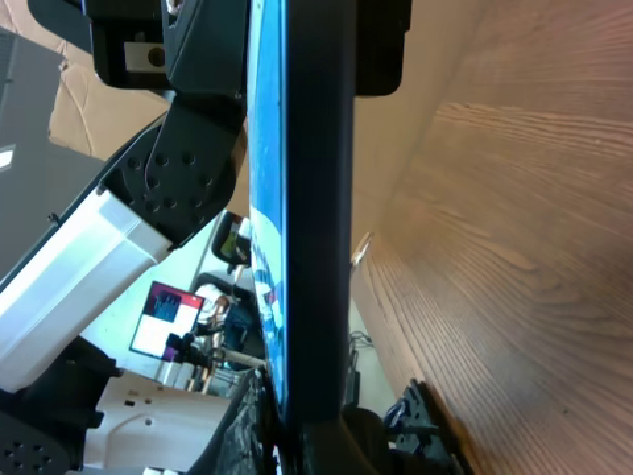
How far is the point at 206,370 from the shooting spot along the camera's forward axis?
251.6cm

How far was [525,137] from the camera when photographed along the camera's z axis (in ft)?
1.839

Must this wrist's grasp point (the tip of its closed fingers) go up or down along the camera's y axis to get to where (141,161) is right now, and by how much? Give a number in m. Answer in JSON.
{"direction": "up", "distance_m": 0.075}

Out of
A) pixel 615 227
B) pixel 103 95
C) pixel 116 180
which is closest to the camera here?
pixel 116 180

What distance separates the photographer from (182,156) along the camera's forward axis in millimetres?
220

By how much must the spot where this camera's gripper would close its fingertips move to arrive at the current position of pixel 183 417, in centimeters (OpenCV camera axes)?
(-10.3, 11.2, 24.6)

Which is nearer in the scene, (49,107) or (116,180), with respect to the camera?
(116,180)

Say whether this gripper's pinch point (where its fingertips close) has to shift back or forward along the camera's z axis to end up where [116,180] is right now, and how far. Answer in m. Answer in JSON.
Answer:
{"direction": "forward", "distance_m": 0.138}

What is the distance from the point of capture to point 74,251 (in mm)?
250

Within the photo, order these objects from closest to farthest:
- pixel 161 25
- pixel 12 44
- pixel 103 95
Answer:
pixel 161 25 → pixel 103 95 → pixel 12 44

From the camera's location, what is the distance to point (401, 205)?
0.842 metres

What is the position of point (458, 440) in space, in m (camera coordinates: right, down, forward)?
(0.154, 0.221, 0.473)

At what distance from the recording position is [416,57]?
838 mm

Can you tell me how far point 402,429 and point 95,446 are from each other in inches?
13.40

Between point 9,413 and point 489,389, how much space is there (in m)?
0.436

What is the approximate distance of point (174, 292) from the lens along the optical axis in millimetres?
2838

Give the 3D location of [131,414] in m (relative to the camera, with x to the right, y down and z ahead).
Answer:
(-0.145, 0.139, 0.327)

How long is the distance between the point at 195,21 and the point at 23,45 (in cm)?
408.9

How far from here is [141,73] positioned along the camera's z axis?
13.6 centimetres

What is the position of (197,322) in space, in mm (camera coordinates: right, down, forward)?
(-820, 584, 2897)

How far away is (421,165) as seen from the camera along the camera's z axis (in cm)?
82.5

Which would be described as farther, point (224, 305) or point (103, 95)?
point (224, 305)

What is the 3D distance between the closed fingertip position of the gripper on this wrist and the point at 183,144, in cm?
15.9

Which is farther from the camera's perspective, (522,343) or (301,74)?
(522,343)

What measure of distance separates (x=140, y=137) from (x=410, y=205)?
64.2 cm

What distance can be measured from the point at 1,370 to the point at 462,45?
0.884 meters

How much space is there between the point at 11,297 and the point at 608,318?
1.493 ft
